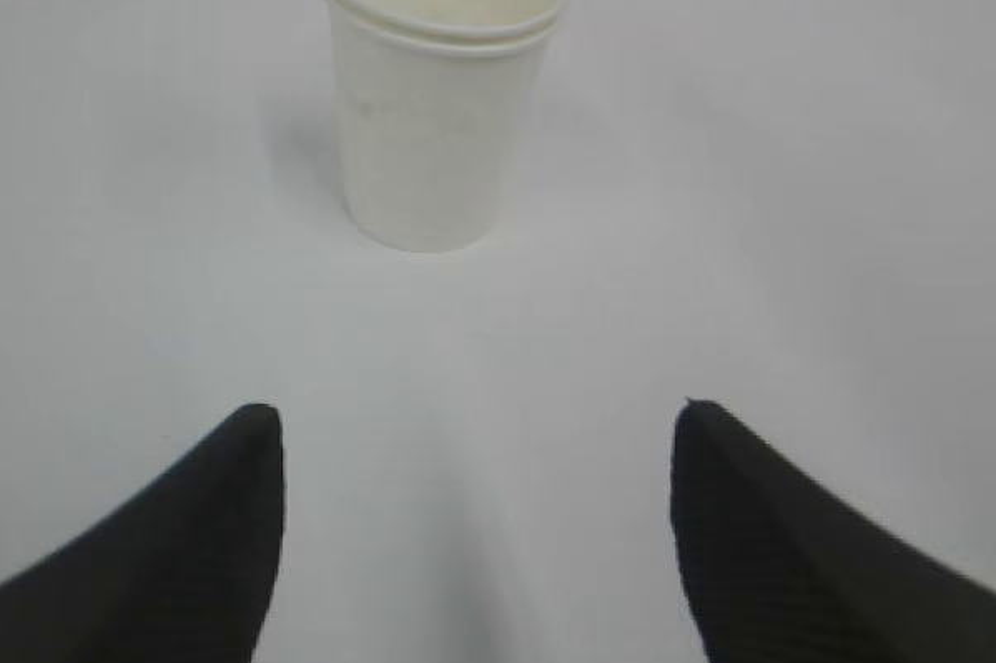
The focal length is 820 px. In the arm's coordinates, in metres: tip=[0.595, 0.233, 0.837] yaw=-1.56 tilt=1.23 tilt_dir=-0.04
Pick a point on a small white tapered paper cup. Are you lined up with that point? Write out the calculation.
Small white tapered paper cup: pixel (439, 77)
Where the gripper would land if lowered vertically: below the picture
Error right in the picture ≈ -0.009 m
Error up in the picture ≈ 0.123 m
Picture right, in the arm's axes = (cos(yaw), sin(yaw)) = (cos(-1.56), sin(-1.56)) = (0.011, -1.000)
Picture up, in the arm's axes = (-sin(yaw), cos(yaw)) = (1.000, 0.011)
Move = error right · picture right + error up · picture up = -0.009 · (0.011, -1.000) + 0.123 · (1.000, 0.011) = (0.123, 0.010) m
Goal = tip + move = (0.595, 0.233) + (0.123, 0.010) = (0.718, 0.243) m
Length of the move = √(0.123² + 0.010²) = 0.123 m
Lined up (within 0.02 m)? 0.123 ≥ 0.02, so no
